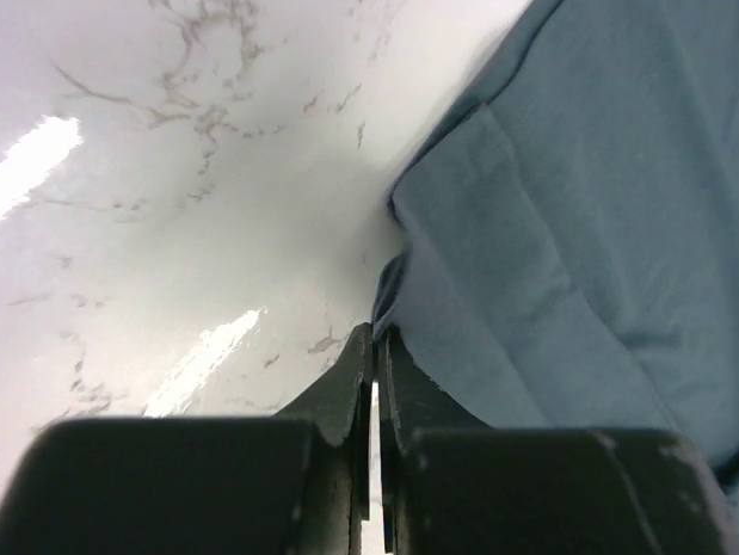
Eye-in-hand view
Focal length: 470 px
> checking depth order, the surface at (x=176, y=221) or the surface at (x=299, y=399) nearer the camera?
the surface at (x=299, y=399)
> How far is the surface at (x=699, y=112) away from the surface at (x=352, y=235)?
20.6 cm
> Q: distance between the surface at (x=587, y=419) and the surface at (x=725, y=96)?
20.0 cm
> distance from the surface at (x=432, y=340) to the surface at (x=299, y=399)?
13.4 cm
